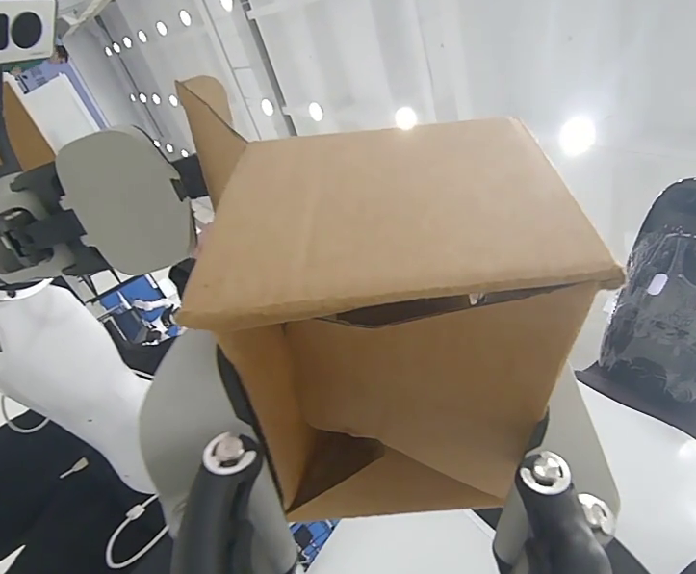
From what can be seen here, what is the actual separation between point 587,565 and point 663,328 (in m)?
0.432

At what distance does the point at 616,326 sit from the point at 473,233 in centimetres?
45.0

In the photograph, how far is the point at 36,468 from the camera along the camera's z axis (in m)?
0.746

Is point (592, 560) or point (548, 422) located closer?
point (592, 560)

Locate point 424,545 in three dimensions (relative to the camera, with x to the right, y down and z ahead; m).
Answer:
(0.055, 0.191, 0.314)

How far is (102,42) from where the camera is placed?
7502 millimetres

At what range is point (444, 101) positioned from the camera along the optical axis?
16.133 feet

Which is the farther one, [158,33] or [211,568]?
[158,33]

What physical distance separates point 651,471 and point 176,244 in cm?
32.9

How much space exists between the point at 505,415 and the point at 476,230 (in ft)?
0.150

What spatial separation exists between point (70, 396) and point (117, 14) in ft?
28.261

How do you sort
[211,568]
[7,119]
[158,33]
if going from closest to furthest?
1. [211,568]
2. [7,119]
3. [158,33]

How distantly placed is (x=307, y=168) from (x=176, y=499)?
80mm

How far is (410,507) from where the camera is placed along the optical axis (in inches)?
4.88

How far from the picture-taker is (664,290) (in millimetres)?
415

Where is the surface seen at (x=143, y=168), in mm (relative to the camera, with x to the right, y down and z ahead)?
(-80, -46, 197)

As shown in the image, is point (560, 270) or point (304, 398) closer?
point (560, 270)

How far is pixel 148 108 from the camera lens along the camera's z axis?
734.4 centimetres

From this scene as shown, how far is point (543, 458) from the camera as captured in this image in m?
0.083

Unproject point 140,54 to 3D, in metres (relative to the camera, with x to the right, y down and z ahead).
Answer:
(-3.037, -3.383, 7.463)

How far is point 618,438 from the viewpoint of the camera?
30.5cm

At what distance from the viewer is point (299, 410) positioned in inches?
4.67

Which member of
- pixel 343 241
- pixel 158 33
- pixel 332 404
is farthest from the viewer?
pixel 158 33
